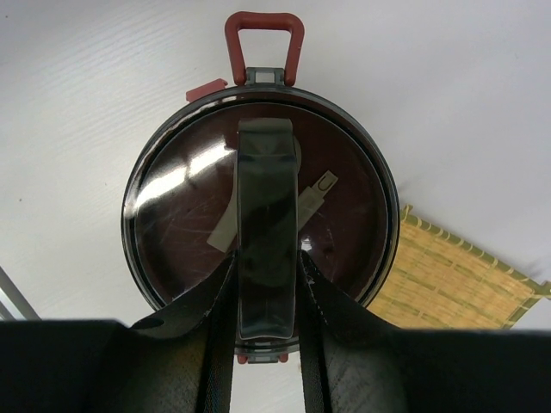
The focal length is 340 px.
1. In which direction and by how much should the end effector translate sideways to align with the red loop handle? Reply in plain English.
The TCP must translate sideways to align with the red loop handle, by 13 millimeters left.
2. Compute the distance along the gripper's forward axis from the finger tips to the red loop handle. Reply in plain English.
Depth-wise, along the approach, the red loop handle lies in front of the fingers by 91 millimeters.
